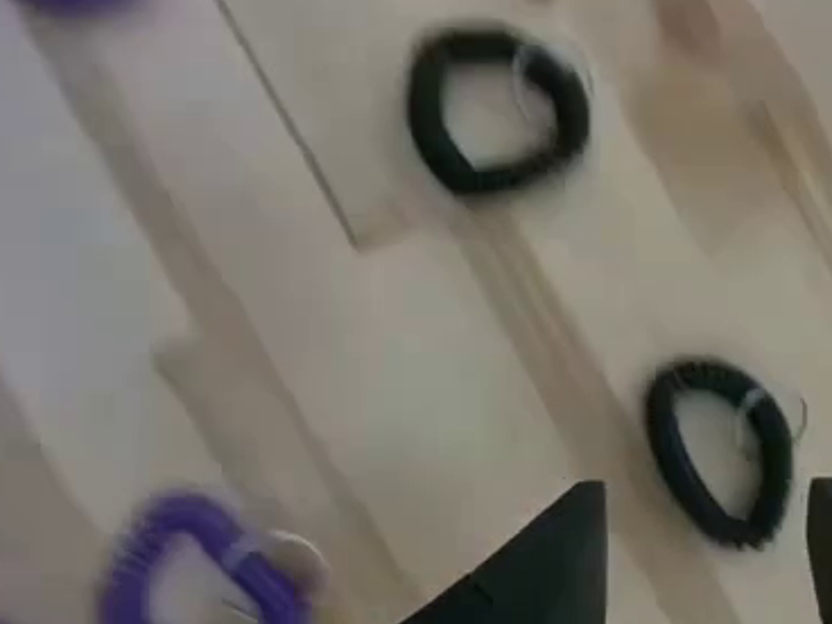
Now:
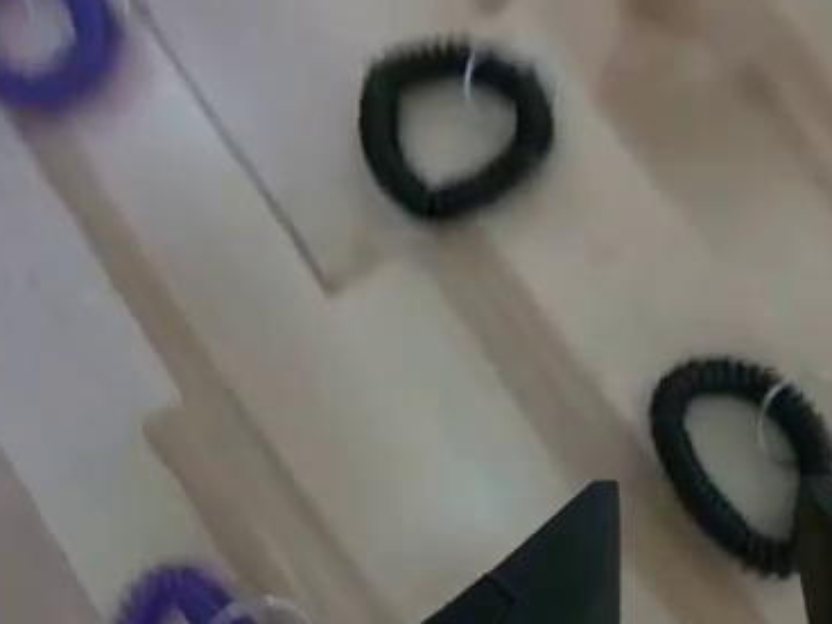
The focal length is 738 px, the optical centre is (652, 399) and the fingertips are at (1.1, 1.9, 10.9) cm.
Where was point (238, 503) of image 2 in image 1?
[252, 439]
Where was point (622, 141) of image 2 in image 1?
[646, 152]
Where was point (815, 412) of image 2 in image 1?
[784, 419]
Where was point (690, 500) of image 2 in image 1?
[673, 481]
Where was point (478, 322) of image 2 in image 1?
[499, 298]
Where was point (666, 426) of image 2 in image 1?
[659, 416]
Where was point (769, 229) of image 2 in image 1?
[760, 253]
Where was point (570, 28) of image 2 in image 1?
[608, 35]
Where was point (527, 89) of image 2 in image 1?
[569, 90]
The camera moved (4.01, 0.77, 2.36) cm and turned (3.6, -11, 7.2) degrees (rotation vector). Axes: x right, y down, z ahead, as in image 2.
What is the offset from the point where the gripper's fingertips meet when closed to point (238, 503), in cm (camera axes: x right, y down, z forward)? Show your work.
Match in image 1: (252, 439)
Lens distortion: small
Corrected for the turn = (252, 439) rotated by (-3.6, 11, -7.2) degrees = (428, 519)
Shift in x = 428 - 238 = 190 px
Pixels from centre = 428 - 652 = -224 px
Depth = (focal length * move right - pixels from centre * move ahead) / shift = (738 * 4.01 - (-224) * 2.36) / 190 = (2959.38 - (-528.64)) / 190 = 3488.02 / 190 = 18.4 cm
Right of the camera = (x - centre x) * depth / focal length = (238 - 652) * 18.4 / 738 = -10.3 cm
Down from the camera = (y - centre y) * depth / focal length = (503 - 399) * 18.4 / 738 = 2.6 cm
Offset = (right, down, depth) - fingertips = (-10.3, 2.6, 18.4) - (1.1, 1.9, 10.9) = (-11.4, 0.7, 7.5) cm
Between the fingers? no
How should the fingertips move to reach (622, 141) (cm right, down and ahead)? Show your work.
Match in image 1: (646, 152)
Lens distortion: small
Corrected for the turn = (646, 152) rotated by (-3.6, 11, -7.2) degrees = (759, 194)
Shift in x = 759 - 622 = 137 px
Pixels from centre = 759 - 652 = 107 px
Depth = (focal length * move right - pixels from centre * move ahead) / shift = (738 * 4.01 - 107 * 2.36) / 137 = (2959.38 - 252.52) / 137 = 2706.86 / 137 = 19.8 cm
Right of the camera = (x - centre x) * depth / focal length = (622 - 652) * 19.8 / 738 = -0.8 cm
Down from the camera = (y - centre y) * depth / focal length = (141 - 399) * 19.8 / 738 = -6.9 cm
Offset = (right, down, depth) - fingertips = (-0.8, -6.9, 19.8) - (1.1, 1.9, 10.9) = (-1.9, -8.8, 8.9) cm
Between the fingers? no
